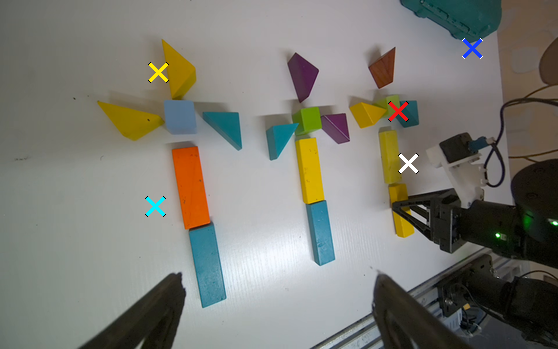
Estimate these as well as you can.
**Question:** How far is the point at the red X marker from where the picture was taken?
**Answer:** 0.332 m

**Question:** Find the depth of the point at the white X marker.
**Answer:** 0.382 m

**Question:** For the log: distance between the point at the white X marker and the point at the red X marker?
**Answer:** 0.108 m

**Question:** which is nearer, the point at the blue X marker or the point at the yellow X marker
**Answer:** the point at the yellow X marker

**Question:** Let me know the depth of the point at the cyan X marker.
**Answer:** 0.230 m

